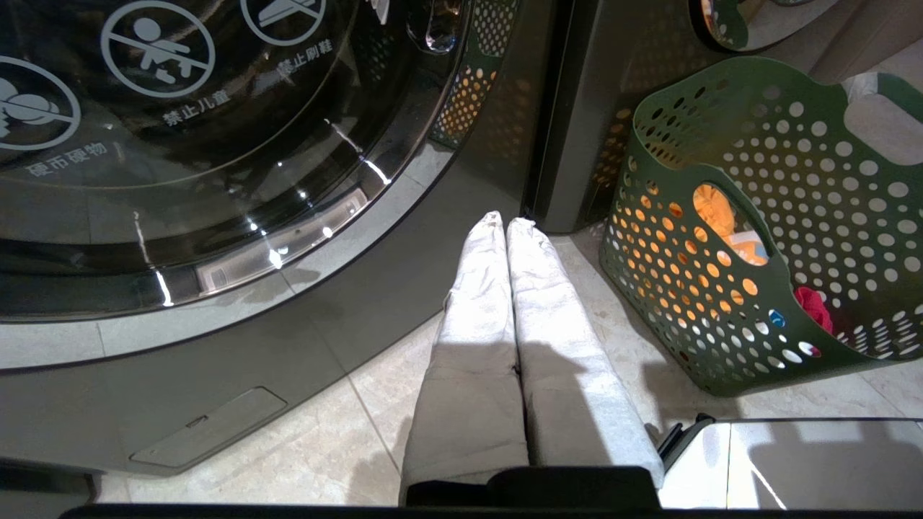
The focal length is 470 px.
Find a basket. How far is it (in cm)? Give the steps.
Pixel: (722, 318)
Edge pixels: (760, 57), (760, 387)
Size in pixels = 387 − 57 = 330 px
Physical size ≈ 43.3 cm
Distance = focal length × physical size / size in pixels = 470 × 43.3 / 330 = 61.7 cm
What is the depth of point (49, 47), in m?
0.229
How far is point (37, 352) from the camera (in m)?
0.338
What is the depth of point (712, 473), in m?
0.439
